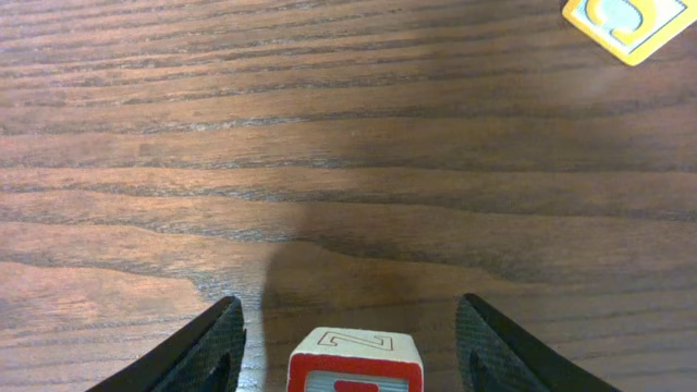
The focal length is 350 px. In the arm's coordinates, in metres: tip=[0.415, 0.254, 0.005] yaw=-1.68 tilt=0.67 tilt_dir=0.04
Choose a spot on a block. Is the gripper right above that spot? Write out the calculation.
Block: pixel (344, 359)
Going straight down, the gripper lands at: (344, 324)
Gap right in the image ≈ 0.002 m
Gap up in the image ≈ -0.006 m
Image right, in the arm's axes = (cos(yaw), sin(yaw)) = (cos(-1.68), sin(-1.68)) = (-0.109, -0.994)
Image up, in the arm's axes = (-sin(yaw), cos(yaw)) = (0.994, -0.109)
Move = gap right × image right + gap up × image up = 0.002 × (-0.109, -0.994) + (-0.006) × (0.994, -0.109) = (-0.006, -0.001) m
New position = tip + move = (0.415, 0.254) + (-0.006, -0.001) = (0.409, 0.253) m
Length of the move = √((-0.006)² + (-0.001)²) = 0.006 m
Lined up (within 0.02 m)? 0.006 < 0.02, so yes
